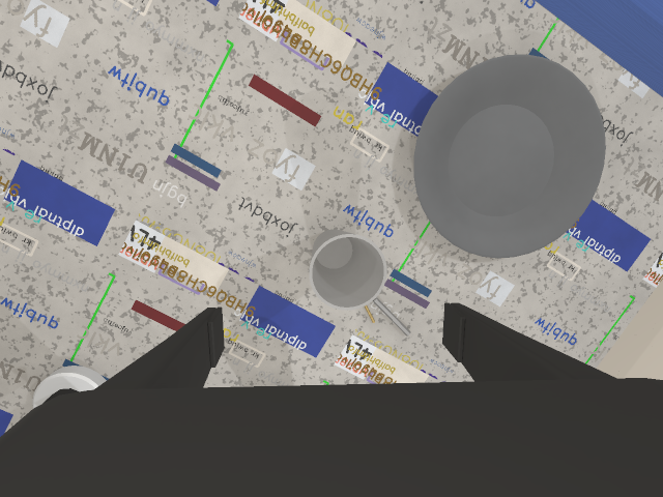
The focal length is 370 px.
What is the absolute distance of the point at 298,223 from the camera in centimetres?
45.5

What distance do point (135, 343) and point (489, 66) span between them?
0.542 m

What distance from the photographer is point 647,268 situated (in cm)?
52.5

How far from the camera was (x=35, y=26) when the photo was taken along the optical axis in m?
0.380

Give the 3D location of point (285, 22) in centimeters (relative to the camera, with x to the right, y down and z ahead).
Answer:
(-5.2, -25.4, 41.0)

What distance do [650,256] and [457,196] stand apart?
28.8cm

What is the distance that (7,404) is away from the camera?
45.3 cm

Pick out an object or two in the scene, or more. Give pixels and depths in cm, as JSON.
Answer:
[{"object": "plate", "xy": [509, 155], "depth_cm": 46.7}, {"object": "cup", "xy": [346, 269], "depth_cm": 45.3}]

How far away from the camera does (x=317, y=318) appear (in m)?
0.482

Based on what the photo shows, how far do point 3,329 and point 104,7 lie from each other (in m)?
0.401

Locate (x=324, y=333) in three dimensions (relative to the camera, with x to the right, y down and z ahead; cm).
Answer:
(-1.0, 11.4, 48.7)

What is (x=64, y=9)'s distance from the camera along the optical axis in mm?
380

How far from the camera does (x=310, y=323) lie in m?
0.482

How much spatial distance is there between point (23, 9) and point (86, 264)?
283 mm

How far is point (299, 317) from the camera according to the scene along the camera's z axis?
478mm
